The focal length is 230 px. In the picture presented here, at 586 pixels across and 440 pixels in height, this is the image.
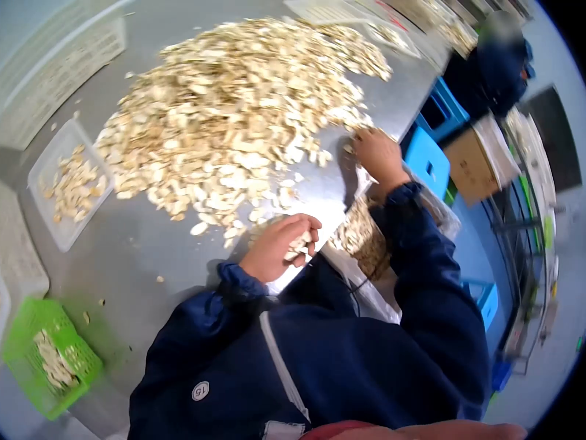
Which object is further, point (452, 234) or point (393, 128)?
point (452, 234)

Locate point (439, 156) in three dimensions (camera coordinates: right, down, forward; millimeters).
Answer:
(700, -282, 868)

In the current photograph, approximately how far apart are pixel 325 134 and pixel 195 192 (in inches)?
11.76

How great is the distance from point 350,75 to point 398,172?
343 millimetres

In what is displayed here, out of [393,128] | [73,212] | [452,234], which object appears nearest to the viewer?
[73,212]

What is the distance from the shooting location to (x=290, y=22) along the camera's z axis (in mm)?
479

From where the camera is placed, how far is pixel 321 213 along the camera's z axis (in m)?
0.434

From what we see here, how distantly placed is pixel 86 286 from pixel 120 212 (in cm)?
17.6

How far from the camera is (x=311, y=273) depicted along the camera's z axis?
1.509 feet

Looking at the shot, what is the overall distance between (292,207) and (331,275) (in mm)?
198

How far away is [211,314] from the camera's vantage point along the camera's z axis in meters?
0.299

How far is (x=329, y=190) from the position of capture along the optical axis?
448 millimetres

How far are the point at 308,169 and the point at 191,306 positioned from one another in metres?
0.331

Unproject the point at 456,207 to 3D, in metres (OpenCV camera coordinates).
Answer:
(1.289, -0.084, 1.424)

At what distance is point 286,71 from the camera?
1.312 ft

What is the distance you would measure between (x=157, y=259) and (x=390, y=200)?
43.1 cm

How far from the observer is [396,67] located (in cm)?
59.4

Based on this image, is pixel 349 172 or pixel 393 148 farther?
pixel 349 172

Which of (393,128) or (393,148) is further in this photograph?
(393,128)

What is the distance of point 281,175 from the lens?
0.425 meters

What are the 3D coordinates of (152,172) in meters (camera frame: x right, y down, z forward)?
(-0.258, -0.087, 0.351)

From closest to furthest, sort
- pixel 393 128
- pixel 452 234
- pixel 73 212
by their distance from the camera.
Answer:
1. pixel 73 212
2. pixel 393 128
3. pixel 452 234

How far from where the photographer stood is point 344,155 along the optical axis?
0.474 metres
